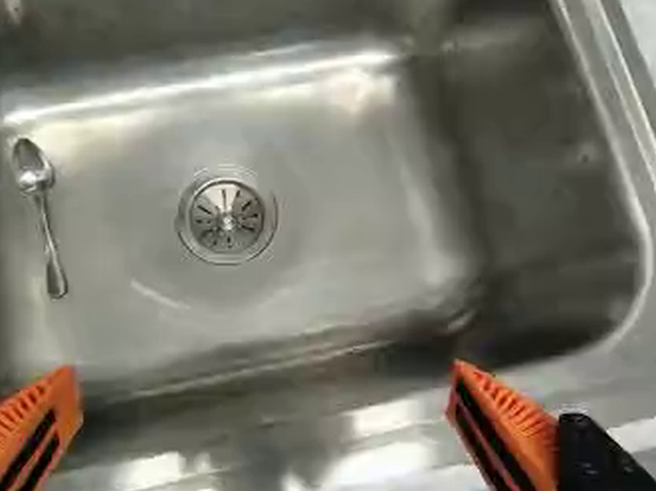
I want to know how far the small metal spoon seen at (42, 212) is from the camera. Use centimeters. 51.7 centimeters
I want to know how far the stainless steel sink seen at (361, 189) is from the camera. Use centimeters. 54.0 centimeters
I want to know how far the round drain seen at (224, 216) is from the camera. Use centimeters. 53.4 centimeters
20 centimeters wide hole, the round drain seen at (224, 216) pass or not yes
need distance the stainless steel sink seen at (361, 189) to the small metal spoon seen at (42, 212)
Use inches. 13.9 inches
